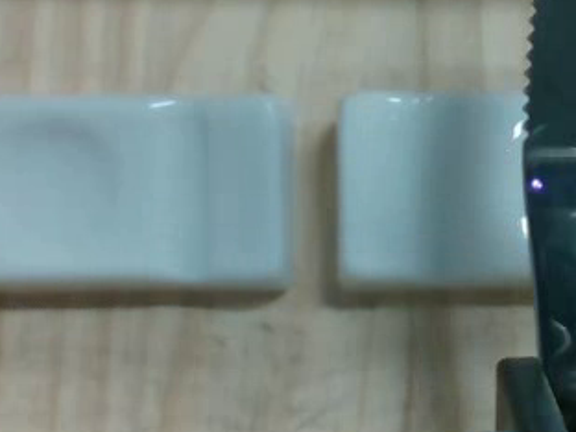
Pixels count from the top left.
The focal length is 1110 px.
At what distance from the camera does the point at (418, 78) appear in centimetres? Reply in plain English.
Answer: The z-distance from the camera to the point at (418, 78) is 27.9 cm.
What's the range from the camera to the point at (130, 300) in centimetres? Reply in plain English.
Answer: The depth of the point at (130, 300) is 27.4 cm.
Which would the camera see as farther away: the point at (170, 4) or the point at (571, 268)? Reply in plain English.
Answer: As for the point at (170, 4) and the point at (571, 268), the farther away is the point at (170, 4).
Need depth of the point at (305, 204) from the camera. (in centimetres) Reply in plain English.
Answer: The range from the camera to the point at (305, 204) is 27.4 cm.
